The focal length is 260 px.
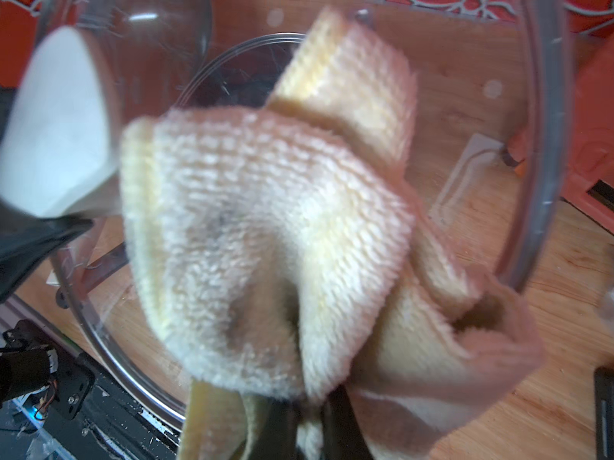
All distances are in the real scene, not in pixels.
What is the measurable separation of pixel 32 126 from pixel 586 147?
444 mm

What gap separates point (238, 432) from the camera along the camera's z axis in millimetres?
84

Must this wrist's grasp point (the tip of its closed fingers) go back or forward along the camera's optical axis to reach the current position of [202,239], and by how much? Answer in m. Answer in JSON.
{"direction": "back", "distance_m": 0.036}

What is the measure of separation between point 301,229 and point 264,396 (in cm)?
5.3

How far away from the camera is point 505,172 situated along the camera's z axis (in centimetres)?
34.5

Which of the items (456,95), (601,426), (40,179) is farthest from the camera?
(456,95)

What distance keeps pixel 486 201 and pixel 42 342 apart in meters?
0.735

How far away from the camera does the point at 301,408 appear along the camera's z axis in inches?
2.69

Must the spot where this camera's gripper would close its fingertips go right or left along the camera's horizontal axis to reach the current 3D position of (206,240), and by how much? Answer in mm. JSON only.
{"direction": "left", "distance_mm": 25}

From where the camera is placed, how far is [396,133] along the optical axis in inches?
2.38

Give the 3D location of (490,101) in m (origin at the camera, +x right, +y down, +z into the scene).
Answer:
(0.265, -0.174, 0.365)

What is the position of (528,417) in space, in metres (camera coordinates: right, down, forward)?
(0.257, 0.202, 0.300)

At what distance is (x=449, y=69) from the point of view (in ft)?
1.268

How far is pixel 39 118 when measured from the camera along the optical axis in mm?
72

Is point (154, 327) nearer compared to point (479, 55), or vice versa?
point (154, 327)

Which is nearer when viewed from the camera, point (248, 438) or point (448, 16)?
point (248, 438)

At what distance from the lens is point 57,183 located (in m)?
0.073

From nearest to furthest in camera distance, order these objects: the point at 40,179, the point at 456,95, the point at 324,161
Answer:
the point at 324,161
the point at 40,179
the point at 456,95

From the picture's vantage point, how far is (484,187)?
0.348 meters

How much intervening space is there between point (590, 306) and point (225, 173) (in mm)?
441

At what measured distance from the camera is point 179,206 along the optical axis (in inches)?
2.22

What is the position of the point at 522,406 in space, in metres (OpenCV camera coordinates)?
(0.252, 0.192, 0.302)

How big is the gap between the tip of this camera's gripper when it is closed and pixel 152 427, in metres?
0.445

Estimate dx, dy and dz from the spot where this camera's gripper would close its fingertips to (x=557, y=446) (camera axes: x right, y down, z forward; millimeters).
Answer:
(278, 177, 194)

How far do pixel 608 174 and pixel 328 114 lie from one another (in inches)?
15.36

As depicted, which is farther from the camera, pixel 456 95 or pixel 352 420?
pixel 456 95

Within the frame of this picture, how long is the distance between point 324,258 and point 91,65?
0.232 ft
